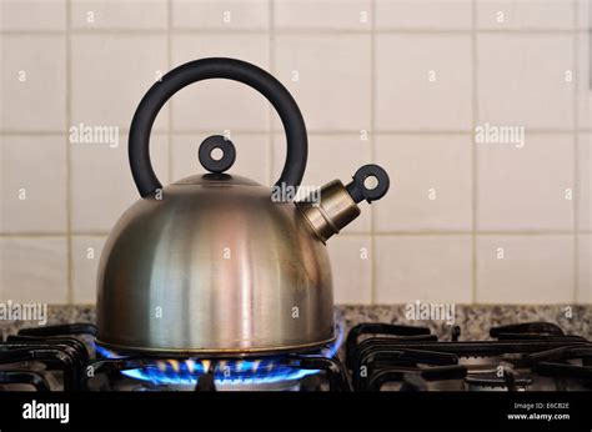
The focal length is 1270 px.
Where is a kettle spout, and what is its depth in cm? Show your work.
Pixel: (342, 201)
Edges: (309, 224), (385, 172)
Span in pixels = √((385 - 309)² + (224 - 172)²) = 92 px
Actual span ≈ 7.8 cm
Depth = focal length × actual span / span in pixels = 1270 × 7.8 / 92 = 107.7 cm
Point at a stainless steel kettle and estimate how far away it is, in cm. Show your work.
Pixel: (224, 244)
Edges: (169, 353), (291, 96)
Span in pixels = √((291 - 169)² + (353 - 96)²) = 284 px
Actual span ≈ 23.2 cm
Depth = focal length × actual span / span in pixels = 1270 × 23.2 / 284 = 103.7 cm
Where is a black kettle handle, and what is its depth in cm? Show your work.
Pixel: (206, 74)
Edges: (131, 120), (299, 111)
Span in pixels = √((299 - 131)² + (120 - 111)²) = 168 px
Actual span ≈ 14.2 cm
Depth = focal length × actual span / span in pixels = 1270 × 14.2 / 168 = 107.3 cm
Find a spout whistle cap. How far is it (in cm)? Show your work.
Pixel: (361, 187)
Edges: (350, 195), (385, 172)
Span in pixels = √((385 - 350)² + (195 - 172)²) = 42 px
Actual span ≈ 3.5 cm
Depth = focal length × actual span / span in pixels = 1270 × 3.5 / 42 = 105.8 cm
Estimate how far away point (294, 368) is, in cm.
102.0
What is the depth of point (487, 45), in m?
1.308
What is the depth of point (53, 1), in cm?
130.3
